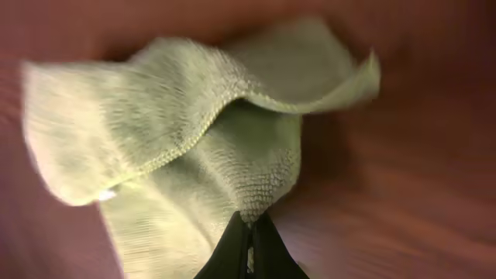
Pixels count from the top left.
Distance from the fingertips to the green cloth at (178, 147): 93 mm.
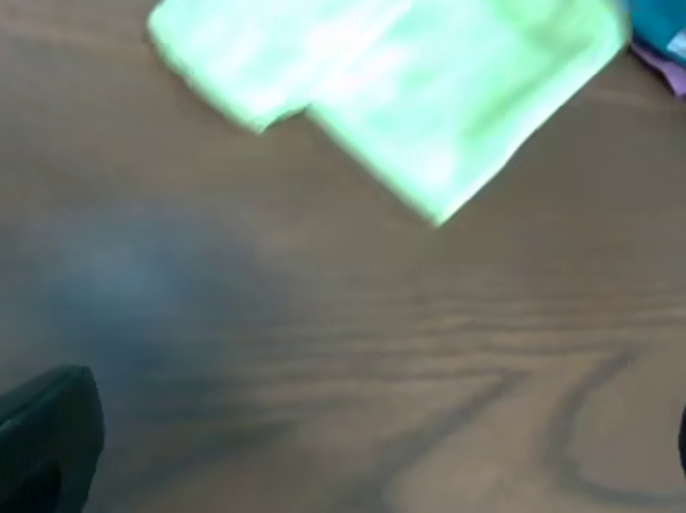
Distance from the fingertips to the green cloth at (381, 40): 286 mm.
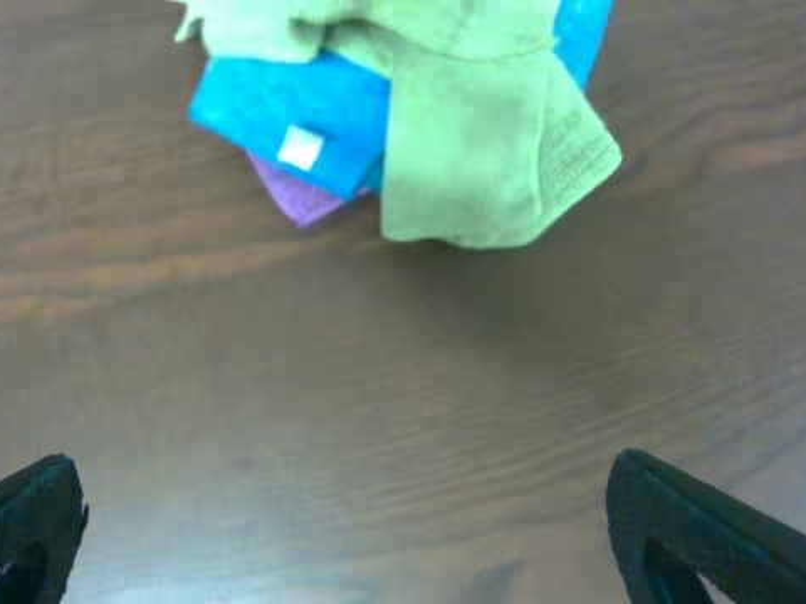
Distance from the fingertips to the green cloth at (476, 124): 239 mm.
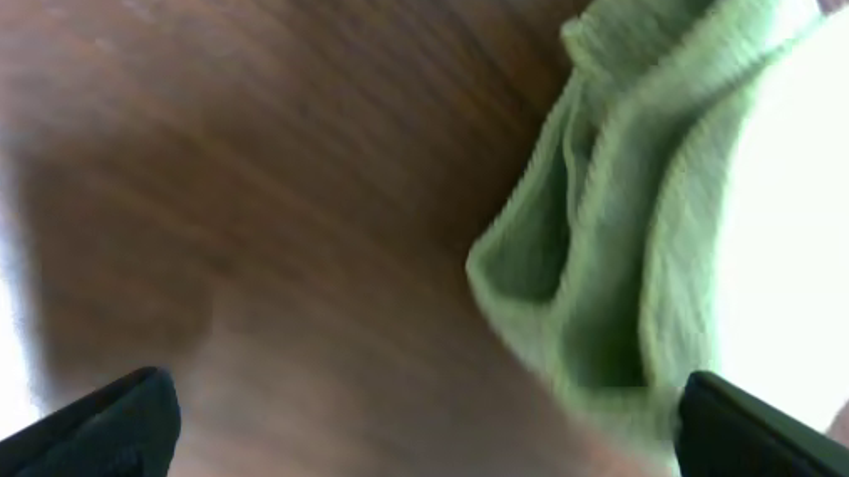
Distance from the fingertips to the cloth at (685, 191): 63 mm.
